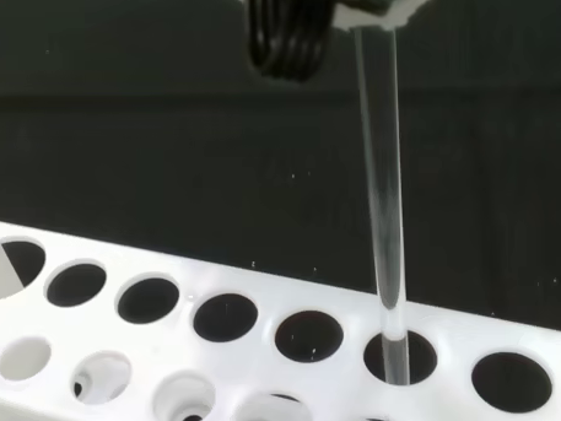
Which one is deeper in the image, the white test tube rack at [254, 386] or pixel [112, 9]?
The more distant is pixel [112, 9].
closer to camera: pixel [408, 77] or pixel [248, 362]?
Pixel [248, 362] is in front.
Check which of pixel [85, 285] and pixel [522, 146] is farther from the camera.
Looks like pixel [522, 146].
Compared with pixel [447, 378], is pixel [528, 161] farther from the camera?
Yes.
